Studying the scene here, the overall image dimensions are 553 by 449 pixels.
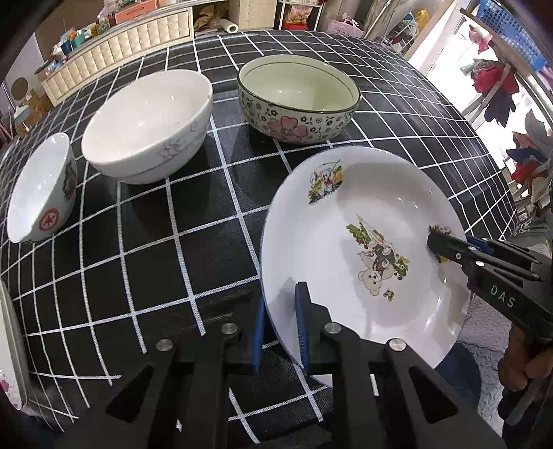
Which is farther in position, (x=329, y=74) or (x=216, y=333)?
(x=329, y=74)

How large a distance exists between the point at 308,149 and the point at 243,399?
20.0cm

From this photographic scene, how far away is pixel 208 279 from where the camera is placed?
13.0 cm

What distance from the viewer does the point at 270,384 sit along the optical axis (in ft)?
0.36

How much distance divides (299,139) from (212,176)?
0.07m

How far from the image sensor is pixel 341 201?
0.15 meters

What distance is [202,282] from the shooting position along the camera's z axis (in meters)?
0.13

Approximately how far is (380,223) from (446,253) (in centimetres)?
6.3

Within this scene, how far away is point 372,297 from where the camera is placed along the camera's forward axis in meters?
0.13

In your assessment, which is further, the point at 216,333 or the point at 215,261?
the point at 215,261

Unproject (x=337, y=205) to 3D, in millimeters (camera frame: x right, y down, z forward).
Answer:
(41, -19, 146)

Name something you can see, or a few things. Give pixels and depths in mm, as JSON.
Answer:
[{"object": "cartoon plate", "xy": [346, 249], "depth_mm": 140}, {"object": "checked tablecloth", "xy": [207, 221], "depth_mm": 143}]

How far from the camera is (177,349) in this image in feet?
0.20

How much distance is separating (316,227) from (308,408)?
12.8 cm

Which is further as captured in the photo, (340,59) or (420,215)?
(340,59)

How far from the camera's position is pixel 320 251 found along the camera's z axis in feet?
0.44

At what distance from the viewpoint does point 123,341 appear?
10.5 cm

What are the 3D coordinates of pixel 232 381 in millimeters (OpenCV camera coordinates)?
(-30, 96, 108)
